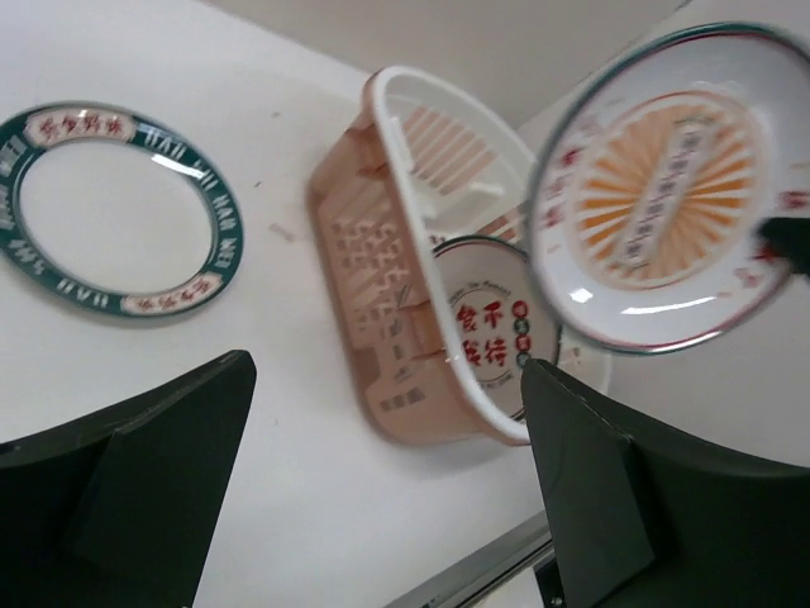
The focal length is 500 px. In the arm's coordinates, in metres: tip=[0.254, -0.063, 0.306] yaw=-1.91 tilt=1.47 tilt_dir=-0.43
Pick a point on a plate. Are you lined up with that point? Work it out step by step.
Plate: at (681, 148)
Where the gripper would land if lowered vertically: (111, 500)
Error right in the image ≈ 0.171 m
Error up in the image ≈ 0.175 m
Image right, in the arm's axes = (cos(yaw), sin(yaw)) = (cos(-1.91), sin(-1.91)) = (-0.333, -0.943)
Image up, in the arm's axes = (-sin(yaw), cos(yaw)) = (0.943, -0.333)
Move = error right · image right + error up · image up = 0.171 · (-0.333, -0.943) + 0.175 · (0.943, -0.333) = (0.108, -0.220) m
Target = tip + move = (0.254, -0.063) + (0.108, -0.220) = (0.362, -0.283) m
Distance to move = √(0.108² + (-0.220)²) = 0.245 m
Lined up (within 0.02 m)? 0.245 ≥ 0.02, so no
